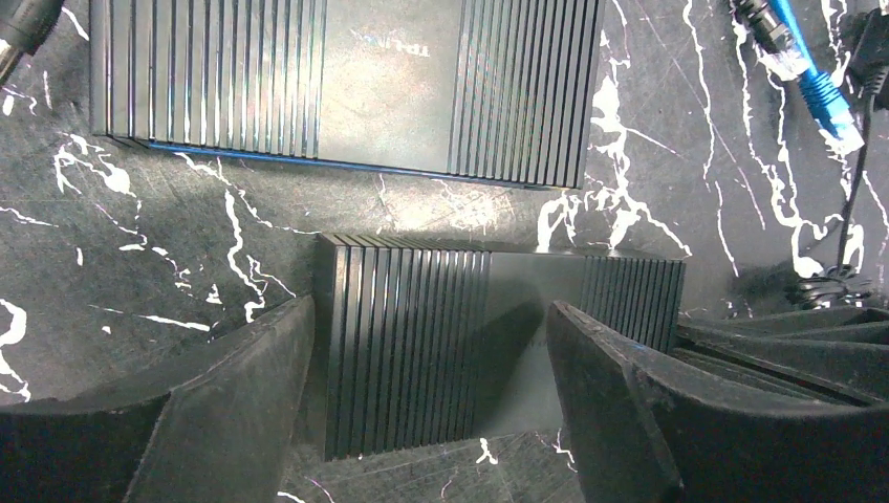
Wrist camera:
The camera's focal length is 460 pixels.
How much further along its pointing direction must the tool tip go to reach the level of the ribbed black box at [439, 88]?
About 39 mm
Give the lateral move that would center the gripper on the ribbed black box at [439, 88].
Right: 3 mm
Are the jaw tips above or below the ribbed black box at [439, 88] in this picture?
Below
